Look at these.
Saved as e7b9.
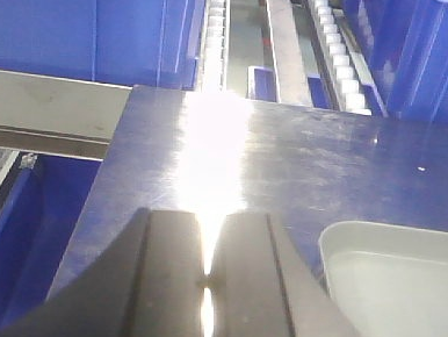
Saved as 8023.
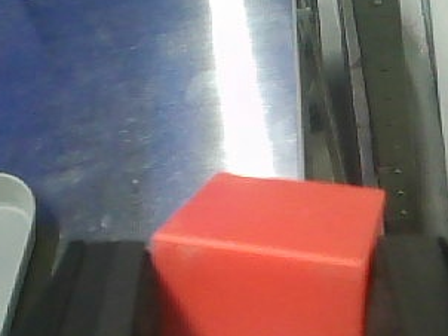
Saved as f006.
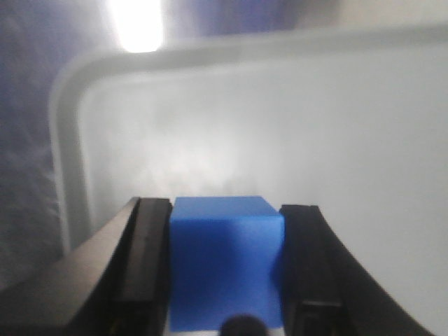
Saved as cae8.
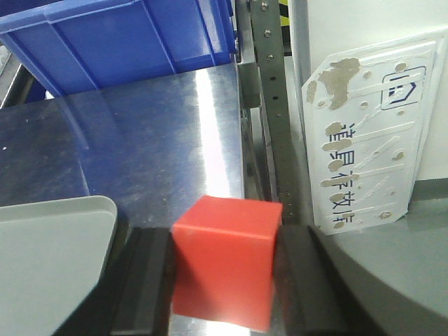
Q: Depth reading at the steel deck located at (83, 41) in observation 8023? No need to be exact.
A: 460 millimetres
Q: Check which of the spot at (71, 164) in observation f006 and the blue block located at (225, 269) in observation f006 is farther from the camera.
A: the spot at (71, 164) in observation f006
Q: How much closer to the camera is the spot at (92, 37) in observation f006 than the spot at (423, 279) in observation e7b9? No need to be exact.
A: 161 millimetres
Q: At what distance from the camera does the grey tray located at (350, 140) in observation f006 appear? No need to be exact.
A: 212 millimetres
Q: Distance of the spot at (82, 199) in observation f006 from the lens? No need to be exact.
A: 192 millimetres
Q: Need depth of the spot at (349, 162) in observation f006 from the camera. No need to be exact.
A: 211 millimetres
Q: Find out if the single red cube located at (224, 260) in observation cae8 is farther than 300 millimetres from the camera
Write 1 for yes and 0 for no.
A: 0
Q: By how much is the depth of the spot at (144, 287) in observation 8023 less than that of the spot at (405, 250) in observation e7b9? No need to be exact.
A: 273 millimetres
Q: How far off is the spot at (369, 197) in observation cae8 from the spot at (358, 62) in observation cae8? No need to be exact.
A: 466 millimetres
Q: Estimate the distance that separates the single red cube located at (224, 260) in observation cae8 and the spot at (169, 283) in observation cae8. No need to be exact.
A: 19 millimetres
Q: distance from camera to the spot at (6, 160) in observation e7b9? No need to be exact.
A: 1354 millimetres
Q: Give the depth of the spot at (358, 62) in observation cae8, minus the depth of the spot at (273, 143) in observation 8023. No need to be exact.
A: 378 millimetres
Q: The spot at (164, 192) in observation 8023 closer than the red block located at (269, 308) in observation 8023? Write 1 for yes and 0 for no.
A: 0
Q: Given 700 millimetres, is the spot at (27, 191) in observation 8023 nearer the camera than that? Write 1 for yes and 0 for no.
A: 1
